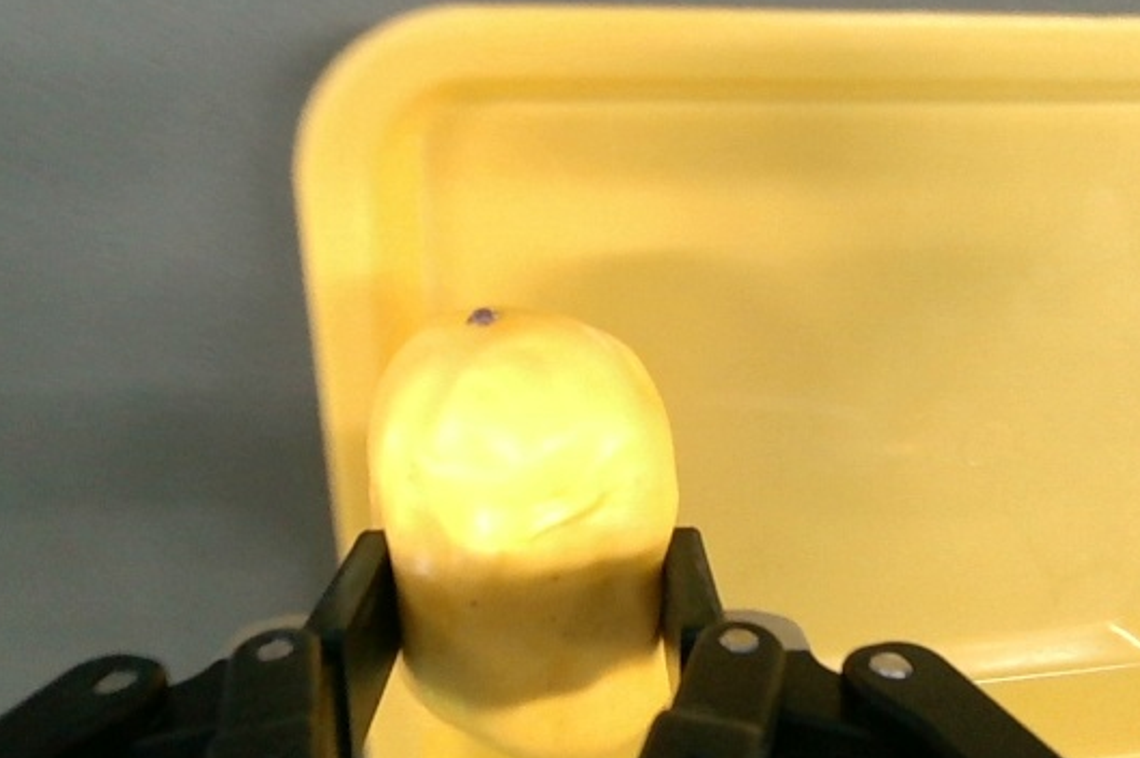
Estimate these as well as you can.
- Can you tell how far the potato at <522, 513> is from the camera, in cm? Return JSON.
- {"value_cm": 13.6}
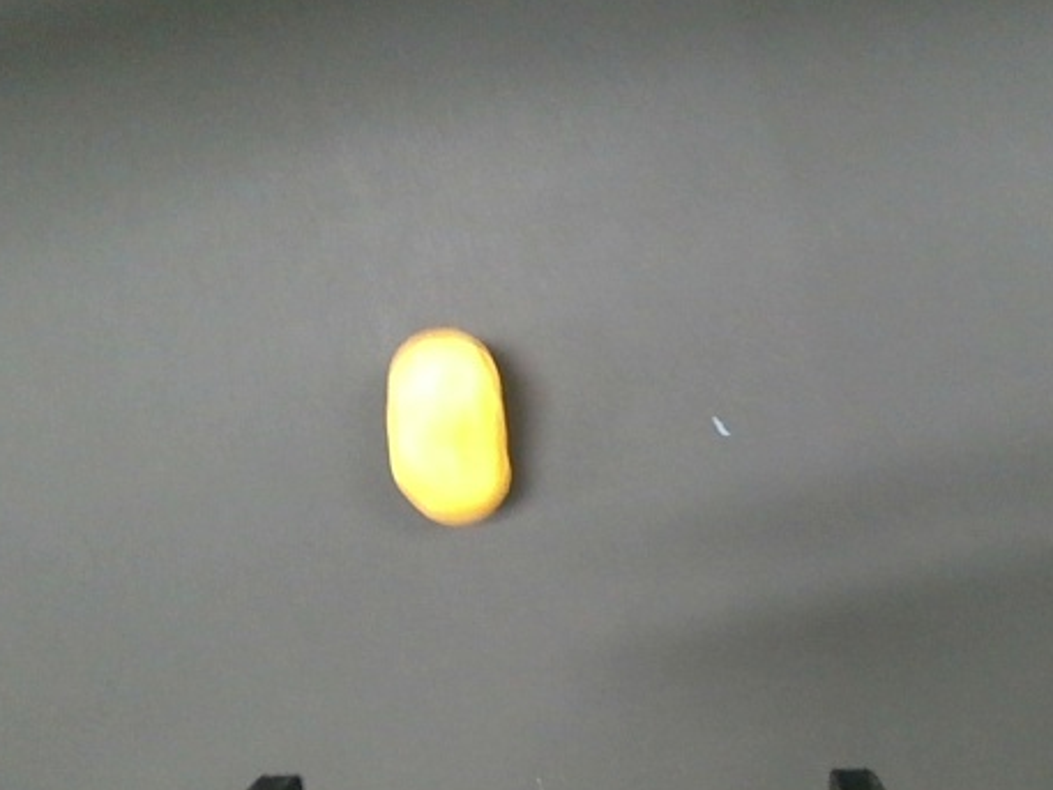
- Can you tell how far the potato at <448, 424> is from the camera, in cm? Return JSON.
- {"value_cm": 41.7}
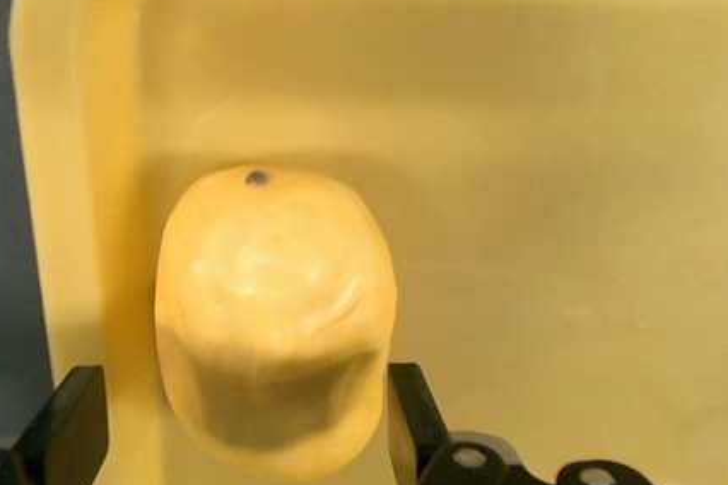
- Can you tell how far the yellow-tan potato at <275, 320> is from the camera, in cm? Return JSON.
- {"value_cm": 14.7}
